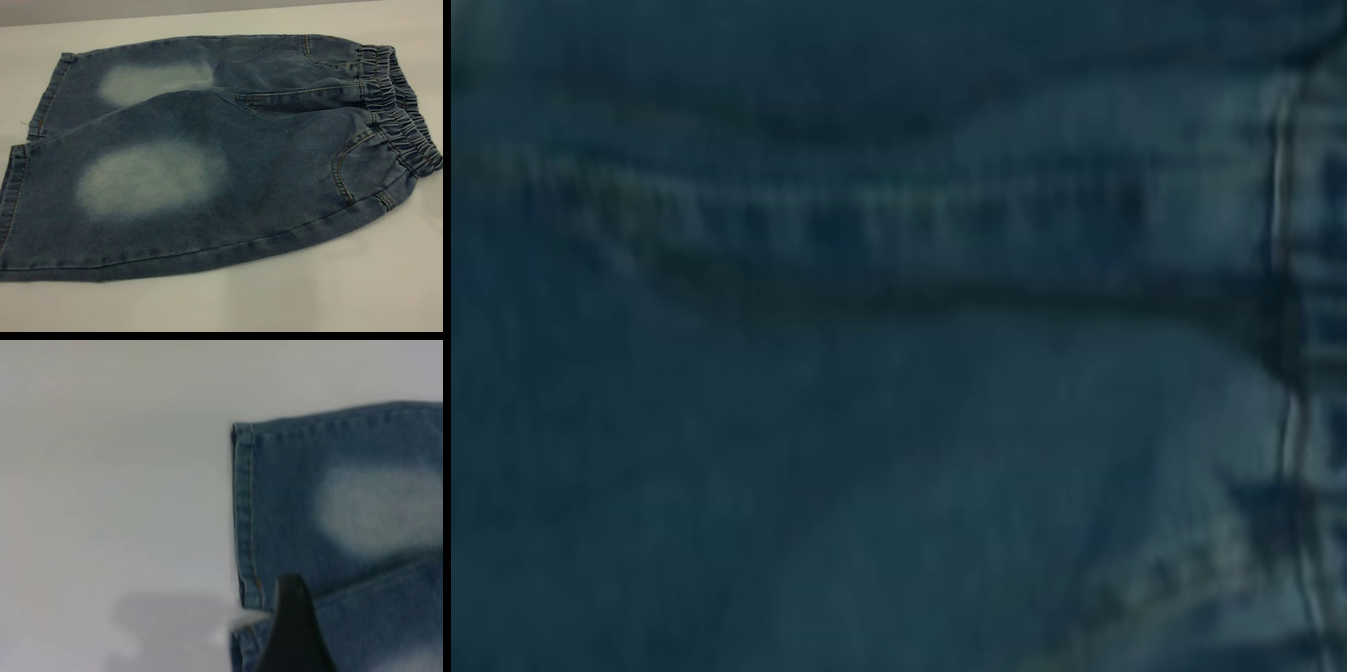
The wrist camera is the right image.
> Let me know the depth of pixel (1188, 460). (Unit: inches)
Around 14.2 inches.
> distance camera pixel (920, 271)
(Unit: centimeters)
Around 38.6 centimeters.
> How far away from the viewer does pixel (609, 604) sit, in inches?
Around 15.5 inches.
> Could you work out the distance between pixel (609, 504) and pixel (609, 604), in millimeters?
Around 21 millimeters.
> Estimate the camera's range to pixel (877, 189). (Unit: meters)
Around 0.387 meters.
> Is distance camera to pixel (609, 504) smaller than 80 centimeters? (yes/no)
Yes.
